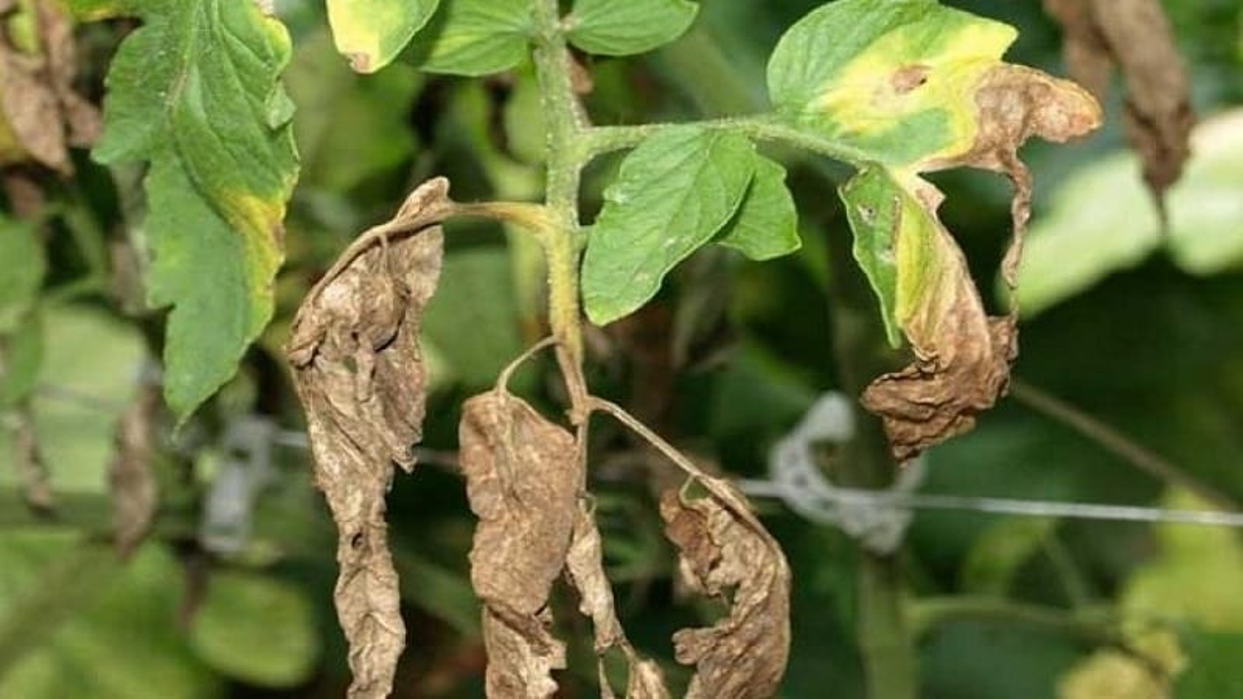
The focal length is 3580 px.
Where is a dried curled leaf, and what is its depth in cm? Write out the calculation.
Location: (939, 261)
Edges: (895, 457), (1010, 66)
Apparent size = √((1010 - 895)² + (457 - 66)²) = 408 px
Physical size ≈ 5.4 cm
Distance from the camera = focal length × physical size / apparent size = 3580 × 5.4 / 408 = 47.4 cm
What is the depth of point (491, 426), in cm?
47.4
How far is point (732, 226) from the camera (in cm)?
49.3
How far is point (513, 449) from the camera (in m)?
0.47
